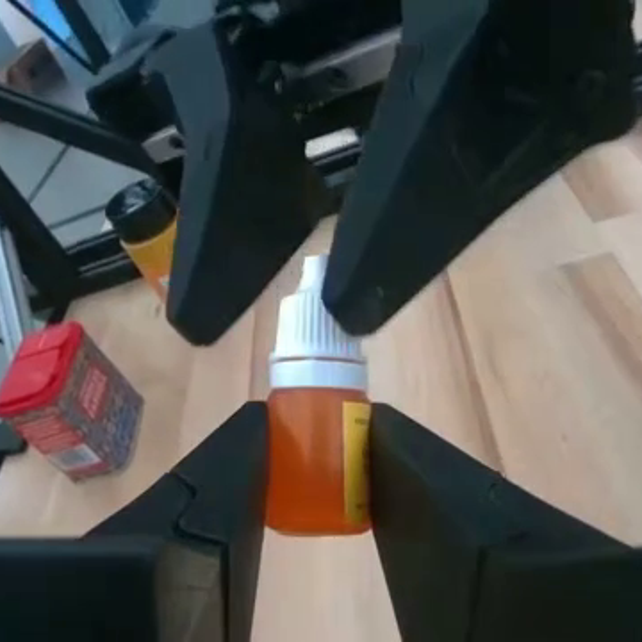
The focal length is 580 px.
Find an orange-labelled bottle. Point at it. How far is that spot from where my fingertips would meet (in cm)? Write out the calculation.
Where the fingertips would meet: pixel (328, 422), depth ~ 10.9 cm
Orange-labelled bottle: pixel (318, 364), depth ~ 9.8 cm
Forward = object depth - fingertip depth = 9.8 - 10.9 = -1.1 cm
Right of the fingertips ~ -0.3 cm
Down from the fingertips ~ -1.2 cm
Total distance = sqrt(forward**2 + right**2 + down**2) = sqrt((-1.1)**2 + (-0.3)**2 + (-1.2)**2) = 1.7 cm
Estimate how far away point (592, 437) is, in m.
0.264
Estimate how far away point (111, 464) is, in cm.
35.9
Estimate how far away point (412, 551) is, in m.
0.077
